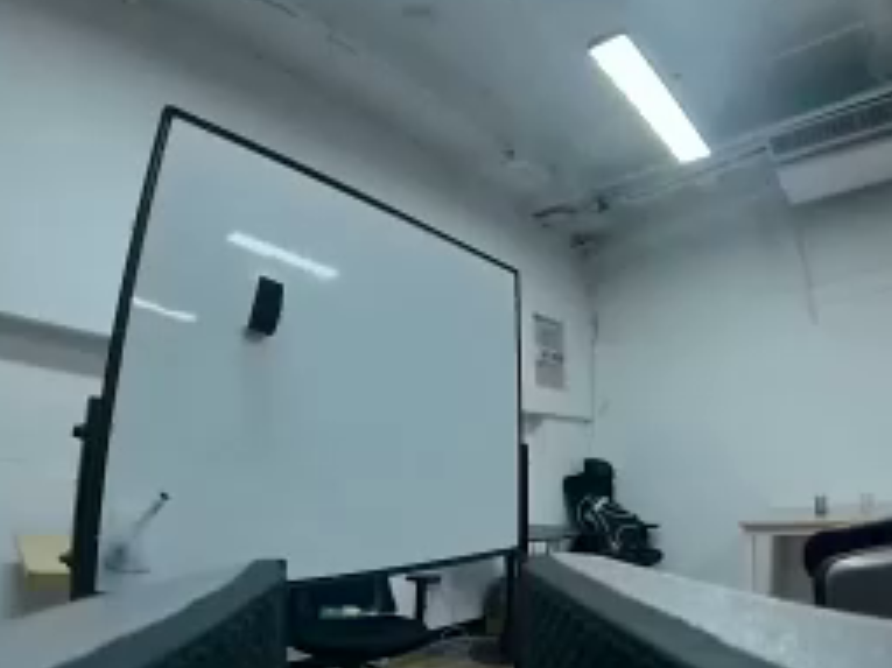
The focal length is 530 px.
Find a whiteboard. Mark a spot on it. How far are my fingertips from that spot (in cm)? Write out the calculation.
Where the fingertips would meet: pixel (445, 548), depth ≈ 11.0 cm
Whiteboard: pixel (316, 368), depth ≈ 112.0 cm
Ahead = object depth − fingertip depth = 112.0 − 11.0 = 101.0 cm
Right of the fingertips ≈ -20.6 cm
Down from the fingertips ≈ 8.4 cm
Straight-line distance = √(ahead² + right² + down²) = √(101.0² + (-20.6)² + 8.4²) = 103.4 cm
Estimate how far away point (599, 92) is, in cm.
321.5
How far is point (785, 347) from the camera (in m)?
3.409
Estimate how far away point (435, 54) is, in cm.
295.4
